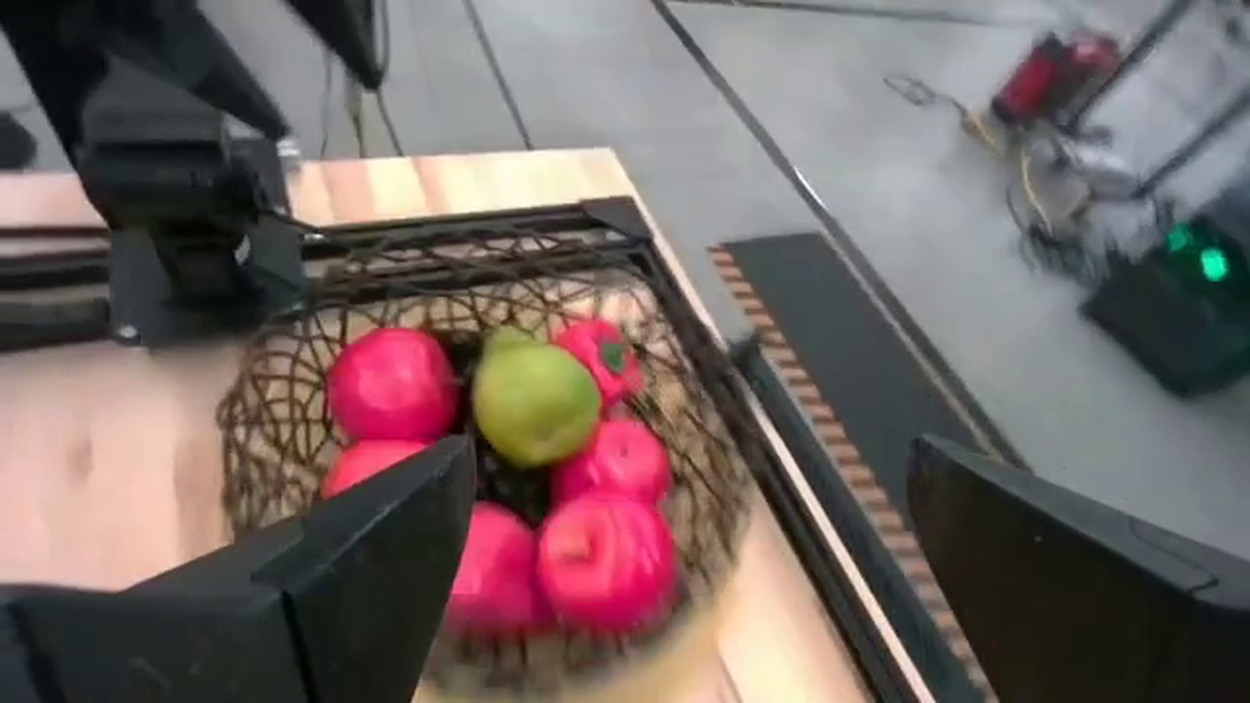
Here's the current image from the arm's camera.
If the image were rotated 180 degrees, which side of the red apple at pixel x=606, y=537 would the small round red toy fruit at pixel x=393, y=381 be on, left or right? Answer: Right
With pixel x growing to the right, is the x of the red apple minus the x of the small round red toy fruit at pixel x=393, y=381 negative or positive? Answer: Positive
